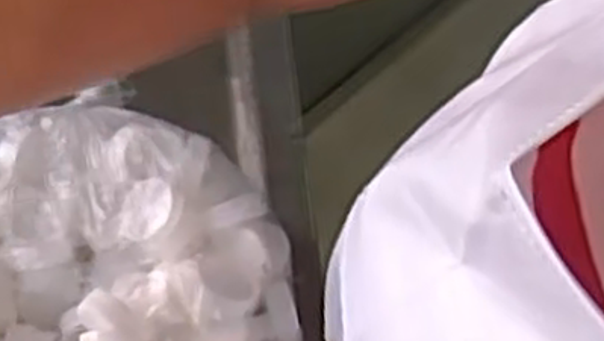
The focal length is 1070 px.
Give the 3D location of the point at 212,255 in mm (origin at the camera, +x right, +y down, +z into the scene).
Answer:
(-43, 40, 503)

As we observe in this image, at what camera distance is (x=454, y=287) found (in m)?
0.28

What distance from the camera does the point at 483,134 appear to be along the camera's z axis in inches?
9.46

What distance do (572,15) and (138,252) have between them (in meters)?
0.28

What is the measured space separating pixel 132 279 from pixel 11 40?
0.592ft

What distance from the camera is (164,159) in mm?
511

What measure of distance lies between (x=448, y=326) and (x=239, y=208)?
0.24 m

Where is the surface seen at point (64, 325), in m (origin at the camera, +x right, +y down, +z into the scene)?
(-0.113, 0.074, 0.501)

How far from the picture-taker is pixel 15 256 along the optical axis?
0.50m

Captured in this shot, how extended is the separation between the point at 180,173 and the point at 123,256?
49mm

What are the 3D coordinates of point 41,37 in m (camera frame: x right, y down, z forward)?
(-0.088, -0.045, 0.356)

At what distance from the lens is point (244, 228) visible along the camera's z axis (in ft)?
1.67

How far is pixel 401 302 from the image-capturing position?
30.8 cm

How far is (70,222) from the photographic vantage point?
50.7cm

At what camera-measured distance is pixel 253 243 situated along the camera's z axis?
50.5 centimetres

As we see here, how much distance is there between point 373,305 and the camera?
1.068 ft
